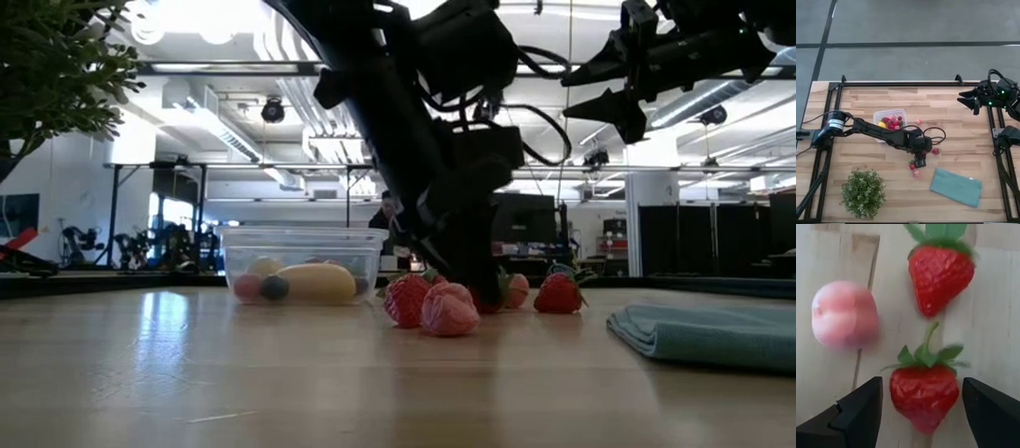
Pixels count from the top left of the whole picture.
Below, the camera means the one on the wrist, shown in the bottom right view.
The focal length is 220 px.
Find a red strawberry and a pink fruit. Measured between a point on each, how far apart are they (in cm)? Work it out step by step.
Red strawberry: at (923, 395), depth ≈ 8.8 cm
Pink fruit: at (845, 314), depth ≈ 10.0 cm
Offset across the image ≈ 4.8 cm
Depth offset = 10.0 − 8.8 = 1.2 cm
Straight-line distance = √(offset across the image² + depth offset²) = √(4.8² + 1.2²) = 4.9 cm
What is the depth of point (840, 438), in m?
0.054
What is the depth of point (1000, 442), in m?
0.073
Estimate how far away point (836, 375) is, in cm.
12.0
